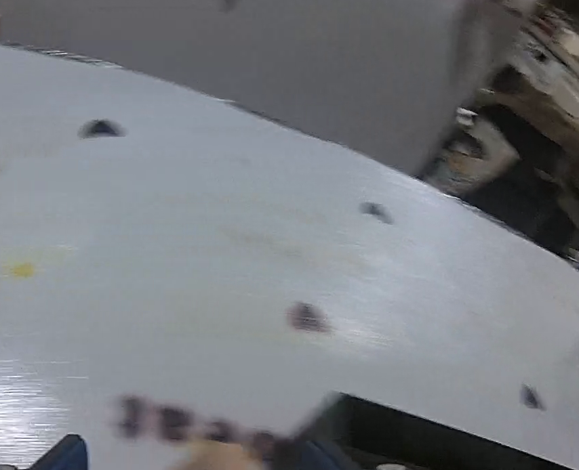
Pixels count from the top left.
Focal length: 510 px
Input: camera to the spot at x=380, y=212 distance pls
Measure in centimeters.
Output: 47.9 centimeters
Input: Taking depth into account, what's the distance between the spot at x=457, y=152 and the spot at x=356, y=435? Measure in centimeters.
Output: 102.6 centimeters
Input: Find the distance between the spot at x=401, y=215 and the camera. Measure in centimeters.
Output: 49.4 centimeters
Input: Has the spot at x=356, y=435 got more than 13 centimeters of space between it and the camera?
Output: yep
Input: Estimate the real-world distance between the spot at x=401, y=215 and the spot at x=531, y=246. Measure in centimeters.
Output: 23.8 centimeters
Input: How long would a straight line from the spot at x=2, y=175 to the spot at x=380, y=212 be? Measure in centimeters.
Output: 32.9 centimeters
